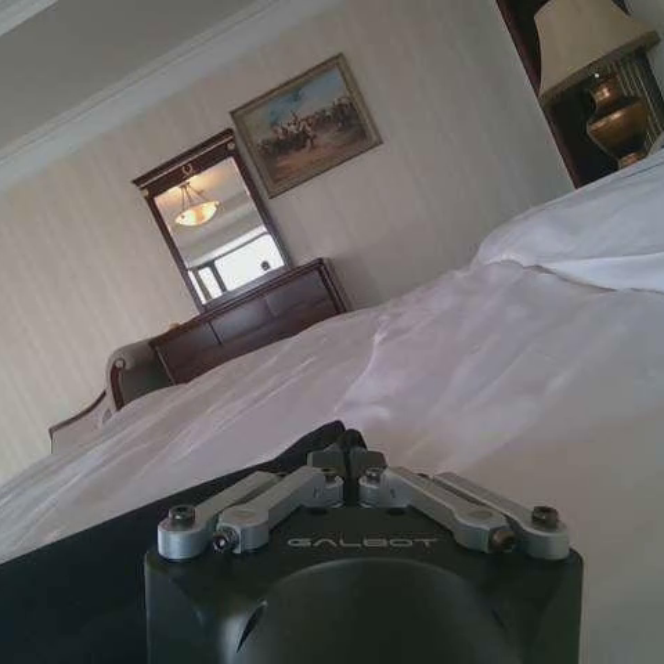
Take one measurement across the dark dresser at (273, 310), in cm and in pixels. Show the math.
True size ≈ 114.1 cm
Opposite edges: (161, 362), (335, 282)
Size in pixels = √((335 - 161)² + (362 - 282)²) = 192 px
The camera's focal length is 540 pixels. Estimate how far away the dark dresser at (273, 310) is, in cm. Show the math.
Distance from the camera = focal length × true size / size in pixels = 540 × 114.1 / 192 = 320.9 cm
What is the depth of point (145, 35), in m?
3.084
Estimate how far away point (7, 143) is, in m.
3.477
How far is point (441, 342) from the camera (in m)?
0.528
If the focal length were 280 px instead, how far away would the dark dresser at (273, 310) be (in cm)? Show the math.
Distance from the camera = focal length × true size / size in pixels = 280 × 114.1 / 192 = 166.4 cm
